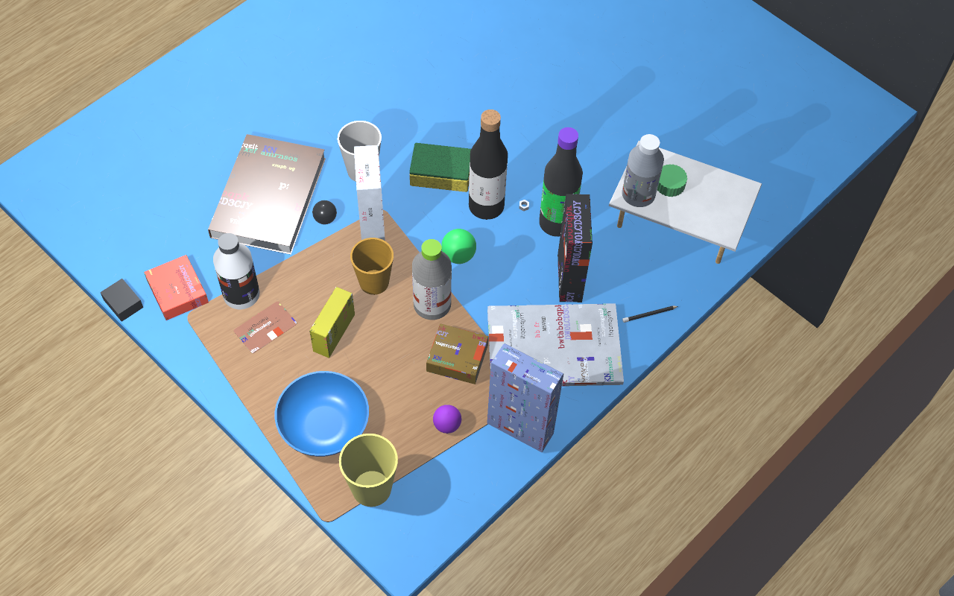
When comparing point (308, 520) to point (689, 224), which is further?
point (308, 520)

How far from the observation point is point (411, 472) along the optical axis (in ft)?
6.306

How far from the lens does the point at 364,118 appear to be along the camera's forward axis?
2264mm

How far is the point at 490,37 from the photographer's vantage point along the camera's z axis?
236.7 cm

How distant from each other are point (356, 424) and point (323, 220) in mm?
369

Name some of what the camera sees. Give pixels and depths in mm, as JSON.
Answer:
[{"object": "cup", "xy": [369, 468], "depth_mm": 1908}]

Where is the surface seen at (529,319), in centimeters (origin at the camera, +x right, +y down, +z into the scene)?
(8.3, 3.3, 204.6)

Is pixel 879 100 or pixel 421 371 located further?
pixel 879 100

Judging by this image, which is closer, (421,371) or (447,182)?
(421,371)

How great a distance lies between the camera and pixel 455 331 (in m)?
2.010

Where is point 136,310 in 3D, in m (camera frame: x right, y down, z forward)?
(-0.536, 0.019, 2.050)

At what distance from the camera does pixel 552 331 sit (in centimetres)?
203.6

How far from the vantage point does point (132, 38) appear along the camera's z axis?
334.5 centimetres

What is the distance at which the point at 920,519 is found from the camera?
8.891 ft

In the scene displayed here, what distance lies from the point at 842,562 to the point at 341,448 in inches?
49.44

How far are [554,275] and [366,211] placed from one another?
0.326 m

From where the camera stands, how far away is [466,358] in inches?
78.20

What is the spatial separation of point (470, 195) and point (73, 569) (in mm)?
1177
